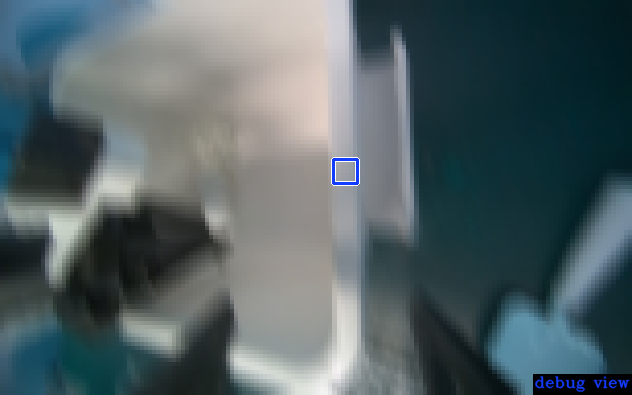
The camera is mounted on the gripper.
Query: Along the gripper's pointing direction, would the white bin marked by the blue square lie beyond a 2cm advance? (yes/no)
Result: yes
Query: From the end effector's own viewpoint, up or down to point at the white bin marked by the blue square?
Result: up
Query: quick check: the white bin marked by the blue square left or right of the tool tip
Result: right
